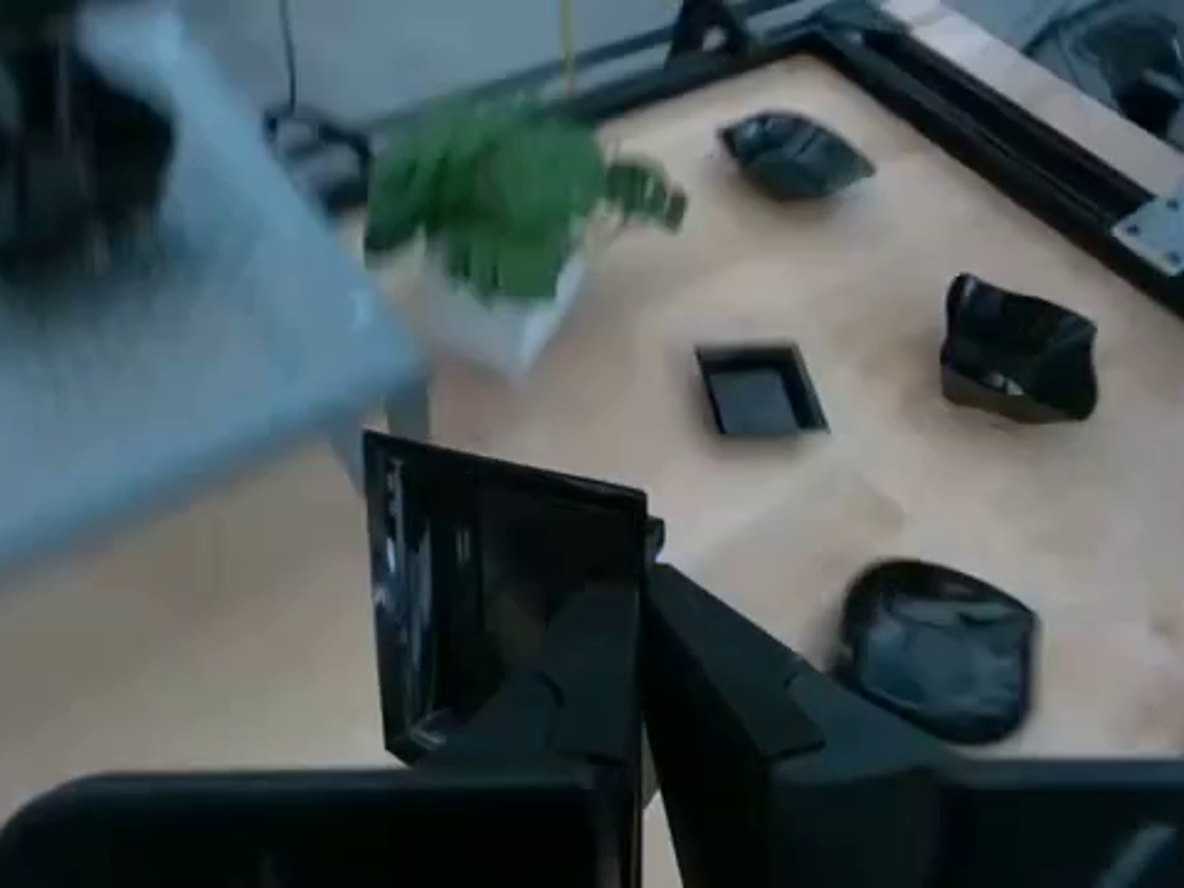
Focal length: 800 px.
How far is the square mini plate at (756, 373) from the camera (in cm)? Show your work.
Physical size ~ 6.1 cm
Edges: (705, 392), (813, 388)
Apparent size = sqrt((813 - 705)**2 + (392 - 388)**2) = 108 px
Distance = focal length * physical size / apparent size = 800 * 6.1 / 108 = 45.2 cm
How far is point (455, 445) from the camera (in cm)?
41.5
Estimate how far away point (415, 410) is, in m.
0.266
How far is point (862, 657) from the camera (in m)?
0.358
